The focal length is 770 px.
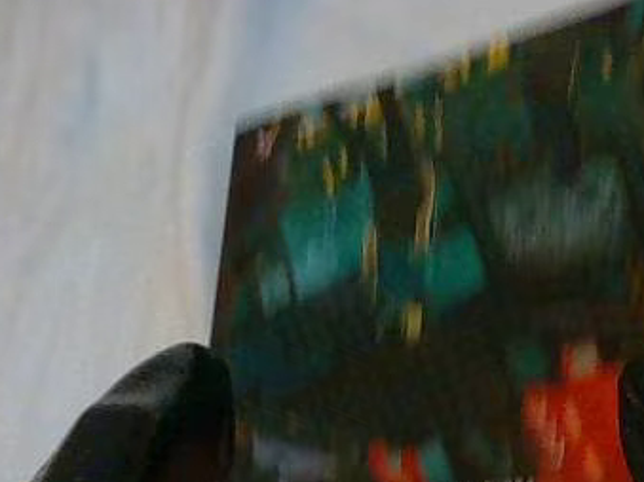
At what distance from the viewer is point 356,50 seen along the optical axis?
0.806 ft

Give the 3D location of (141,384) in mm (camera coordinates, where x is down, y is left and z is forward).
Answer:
(16, 20, 87)

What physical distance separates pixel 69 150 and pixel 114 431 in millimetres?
260

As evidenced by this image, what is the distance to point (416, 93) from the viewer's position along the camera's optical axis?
0.212 m

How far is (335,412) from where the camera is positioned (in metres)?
0.168

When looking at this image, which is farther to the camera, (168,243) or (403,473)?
(168,243)

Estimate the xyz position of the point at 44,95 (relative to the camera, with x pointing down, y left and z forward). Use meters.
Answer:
(-0.063, 0.121, 0.356)

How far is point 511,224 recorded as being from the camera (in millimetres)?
172

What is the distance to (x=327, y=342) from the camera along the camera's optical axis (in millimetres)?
179

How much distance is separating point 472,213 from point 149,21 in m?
0.209

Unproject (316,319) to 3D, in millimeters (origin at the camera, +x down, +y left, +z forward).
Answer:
(19, 1, 184)

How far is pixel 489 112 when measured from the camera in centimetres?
19.4

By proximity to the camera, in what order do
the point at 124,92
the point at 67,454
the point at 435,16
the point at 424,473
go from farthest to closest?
1. the point at 124,92
2. the point at 435,16
3. the point at 424,473
4. the point at 67,454

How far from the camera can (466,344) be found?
161 mm

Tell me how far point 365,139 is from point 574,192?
6.3cm

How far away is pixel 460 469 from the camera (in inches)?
5.79

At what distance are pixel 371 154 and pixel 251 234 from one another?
0.126 feet

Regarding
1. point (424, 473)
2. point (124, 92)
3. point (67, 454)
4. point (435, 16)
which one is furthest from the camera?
point (124, 92)

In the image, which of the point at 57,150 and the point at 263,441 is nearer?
the point at 263,441

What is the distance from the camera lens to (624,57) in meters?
0.183

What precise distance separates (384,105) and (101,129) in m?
0.140

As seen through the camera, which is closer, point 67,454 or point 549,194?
point 67,454

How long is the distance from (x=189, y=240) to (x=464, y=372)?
0.112 meters
